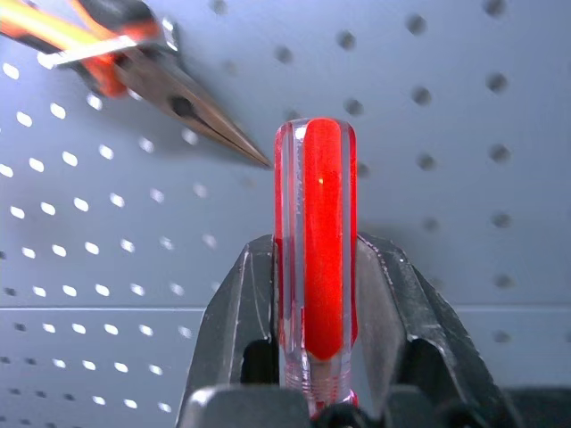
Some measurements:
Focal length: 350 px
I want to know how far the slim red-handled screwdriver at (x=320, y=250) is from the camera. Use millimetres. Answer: 92
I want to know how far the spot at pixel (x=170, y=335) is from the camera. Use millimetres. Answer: 182
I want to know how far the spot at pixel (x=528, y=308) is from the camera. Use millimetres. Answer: 143
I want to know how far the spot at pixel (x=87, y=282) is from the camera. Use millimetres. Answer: 184
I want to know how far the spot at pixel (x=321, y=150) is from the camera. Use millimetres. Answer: 91
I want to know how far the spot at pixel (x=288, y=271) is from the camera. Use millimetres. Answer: 96
